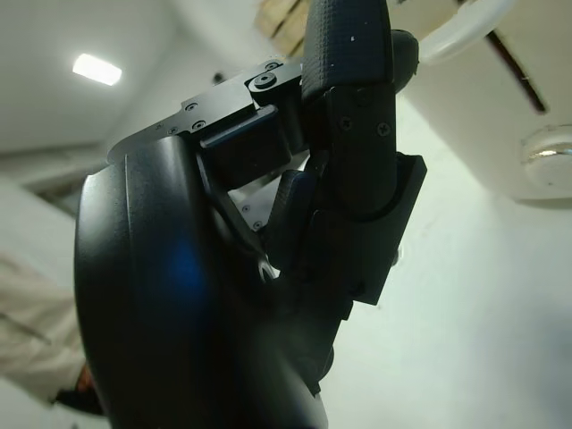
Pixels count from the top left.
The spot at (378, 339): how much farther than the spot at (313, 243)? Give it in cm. 12.1
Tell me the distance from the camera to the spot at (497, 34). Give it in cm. 10.0
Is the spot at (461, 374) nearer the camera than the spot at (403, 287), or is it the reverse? spot at (461, 374)
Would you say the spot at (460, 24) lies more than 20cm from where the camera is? No.
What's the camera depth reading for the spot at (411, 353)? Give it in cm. 17.0
